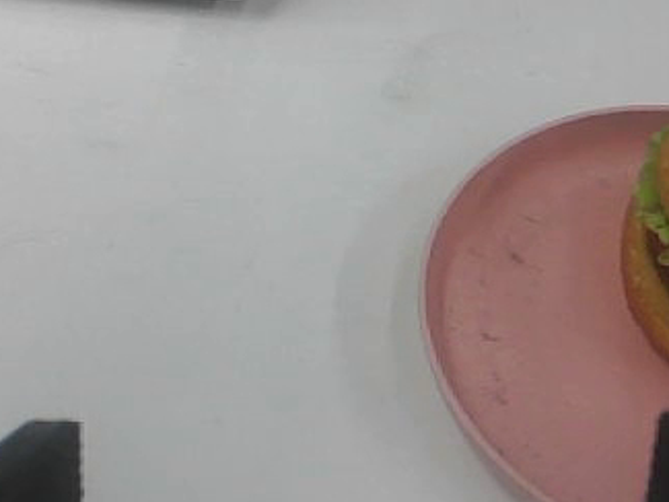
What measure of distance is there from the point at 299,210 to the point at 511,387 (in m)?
0.12

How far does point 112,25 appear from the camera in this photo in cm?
52.9

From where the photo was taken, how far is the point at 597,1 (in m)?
0.54

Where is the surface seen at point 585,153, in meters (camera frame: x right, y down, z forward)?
(0.112, -0.044, 0.455)

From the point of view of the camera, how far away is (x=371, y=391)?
40.2cm

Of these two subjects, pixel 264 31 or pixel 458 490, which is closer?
pixel 458 490

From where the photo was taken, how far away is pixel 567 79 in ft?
1.65

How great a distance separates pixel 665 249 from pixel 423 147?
0.14 m

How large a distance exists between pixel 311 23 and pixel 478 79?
0.09 metres

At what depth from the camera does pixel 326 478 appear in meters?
0.38

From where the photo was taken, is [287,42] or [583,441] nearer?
[583,441]

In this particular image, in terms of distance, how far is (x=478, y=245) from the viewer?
17.03 inches

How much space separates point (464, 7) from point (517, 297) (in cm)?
18.7

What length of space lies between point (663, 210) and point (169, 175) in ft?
0.71

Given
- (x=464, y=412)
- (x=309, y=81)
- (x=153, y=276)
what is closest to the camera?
(x=464, y=412)

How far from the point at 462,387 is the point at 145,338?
129 millimetres

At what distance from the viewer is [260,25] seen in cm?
52.8

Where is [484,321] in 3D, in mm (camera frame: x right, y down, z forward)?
(61, 29, 413)

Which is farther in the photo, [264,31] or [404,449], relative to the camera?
[264,31]

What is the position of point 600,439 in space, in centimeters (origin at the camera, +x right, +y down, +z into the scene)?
(9.9, 7.0, 38.4)

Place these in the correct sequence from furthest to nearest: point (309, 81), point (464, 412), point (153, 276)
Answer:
point (309, 81), point (153, 276), point (464, 412)

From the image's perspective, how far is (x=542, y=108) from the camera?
1.611 feet

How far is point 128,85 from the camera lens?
1.652 ft
